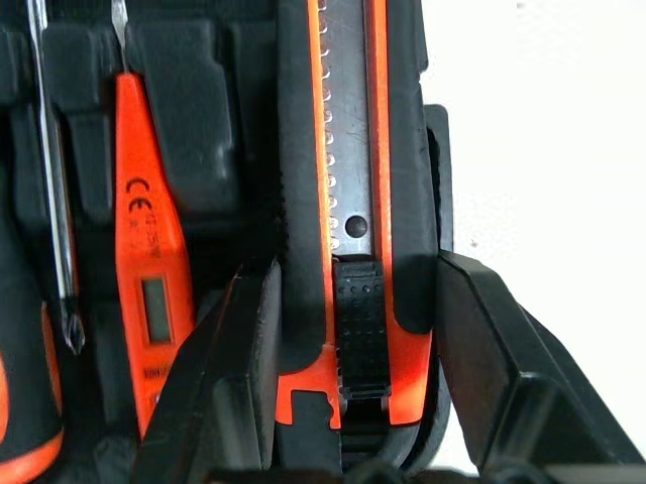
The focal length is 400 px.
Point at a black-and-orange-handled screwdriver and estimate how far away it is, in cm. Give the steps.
Pixel: (153, 271)
Endpoints: (116, 255), (185, 247)
Size in the image = √((185 − 116)² + (255 − 247)²) = 69 px
Physical size ≈ 1.7 cm
Depth = focal length × physical size ÷ size in the image = 400 × 1.7 ÷ 69 = 9.9 cm
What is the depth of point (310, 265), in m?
0.10
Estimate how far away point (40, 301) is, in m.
0.10
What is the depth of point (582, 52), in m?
0.14
